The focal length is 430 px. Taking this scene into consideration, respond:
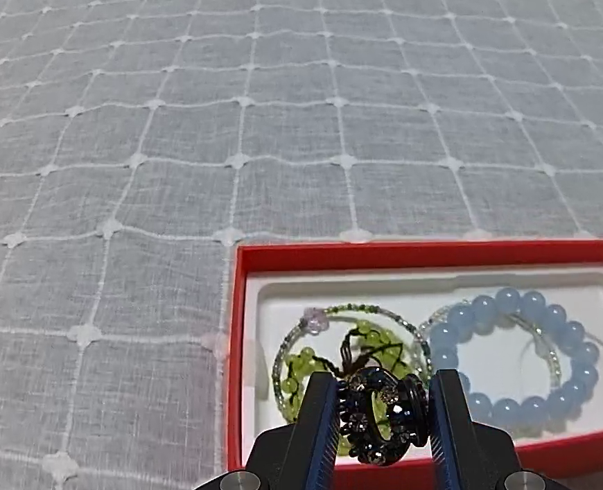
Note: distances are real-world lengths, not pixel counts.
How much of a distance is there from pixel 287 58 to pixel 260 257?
289 mm

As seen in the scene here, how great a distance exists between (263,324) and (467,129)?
0.803ft

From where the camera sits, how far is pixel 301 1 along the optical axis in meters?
0.542

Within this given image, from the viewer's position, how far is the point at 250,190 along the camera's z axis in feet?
1.032

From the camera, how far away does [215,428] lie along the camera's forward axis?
0.695 ft

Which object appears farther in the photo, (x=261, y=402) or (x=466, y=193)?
(x=466, y=193)

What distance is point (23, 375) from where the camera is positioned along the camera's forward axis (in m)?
0.226

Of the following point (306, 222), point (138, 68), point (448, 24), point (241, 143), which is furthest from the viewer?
point (448, 24)

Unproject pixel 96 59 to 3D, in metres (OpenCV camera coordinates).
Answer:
(-0.211, -0.181, 0.459)

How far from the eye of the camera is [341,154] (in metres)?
0.340

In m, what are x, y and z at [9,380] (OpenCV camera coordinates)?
(-0.152, 0.067, 0.224)

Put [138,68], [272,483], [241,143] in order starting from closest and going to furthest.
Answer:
[272,483]
[241,143]
[138,68]

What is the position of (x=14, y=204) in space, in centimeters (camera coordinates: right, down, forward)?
(-20.3, -2.8, 31.5)

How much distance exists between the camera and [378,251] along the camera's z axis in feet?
0.680

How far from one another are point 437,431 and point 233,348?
9.9cm

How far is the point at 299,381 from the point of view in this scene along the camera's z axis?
18.5 cm

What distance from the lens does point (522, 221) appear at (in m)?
0.296

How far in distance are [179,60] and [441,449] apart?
435 millimetres

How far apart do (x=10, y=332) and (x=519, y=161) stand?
1.140 ft

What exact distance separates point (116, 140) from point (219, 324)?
0.187 meters

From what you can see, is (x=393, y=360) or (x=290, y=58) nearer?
(x=393, y=360)

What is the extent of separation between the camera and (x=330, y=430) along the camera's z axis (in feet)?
0.348

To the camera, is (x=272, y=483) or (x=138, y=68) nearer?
(x=272, y=483)
